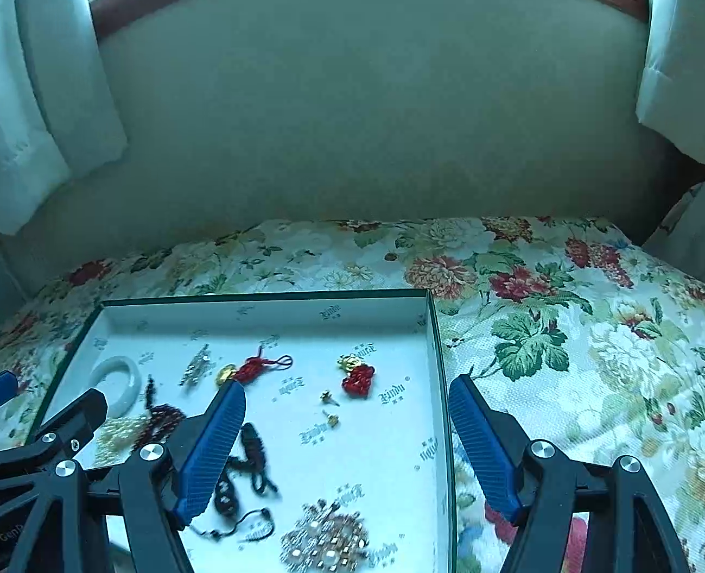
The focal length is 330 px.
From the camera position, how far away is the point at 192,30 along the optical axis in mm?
298

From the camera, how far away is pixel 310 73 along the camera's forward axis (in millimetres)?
357

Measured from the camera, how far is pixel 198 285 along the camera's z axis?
0.338 m

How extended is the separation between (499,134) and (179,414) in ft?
1.633

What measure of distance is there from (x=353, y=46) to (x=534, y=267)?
0.340m

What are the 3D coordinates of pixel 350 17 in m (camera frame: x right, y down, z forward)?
(-0.001, -0.329, 0.308)

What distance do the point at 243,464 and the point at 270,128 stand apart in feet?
1.290

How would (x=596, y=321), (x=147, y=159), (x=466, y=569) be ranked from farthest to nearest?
(x=147, y=159), (x=596, y=321), (x=466, y=569)

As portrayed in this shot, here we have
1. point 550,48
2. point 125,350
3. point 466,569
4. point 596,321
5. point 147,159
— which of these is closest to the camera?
point 466,569

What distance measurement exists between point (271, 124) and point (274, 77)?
0.065 m

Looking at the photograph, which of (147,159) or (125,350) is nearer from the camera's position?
(125,350)

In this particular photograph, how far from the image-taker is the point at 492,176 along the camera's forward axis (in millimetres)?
448

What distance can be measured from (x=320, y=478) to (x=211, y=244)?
343 mm

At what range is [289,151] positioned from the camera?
0.425m

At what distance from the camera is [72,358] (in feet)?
0.766

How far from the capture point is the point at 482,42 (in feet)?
1.053

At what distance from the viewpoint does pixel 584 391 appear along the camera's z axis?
0.645 feet

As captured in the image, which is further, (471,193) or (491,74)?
(471,193)

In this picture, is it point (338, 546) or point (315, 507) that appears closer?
point (338, 546)

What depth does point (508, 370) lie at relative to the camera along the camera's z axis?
0.224m

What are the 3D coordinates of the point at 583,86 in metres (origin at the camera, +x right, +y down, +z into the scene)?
(0.342, -0.301, 0.337)

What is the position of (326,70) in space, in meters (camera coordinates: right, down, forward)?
(-0.031, -0.272, 0.354)

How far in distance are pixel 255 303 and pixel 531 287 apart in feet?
0.878
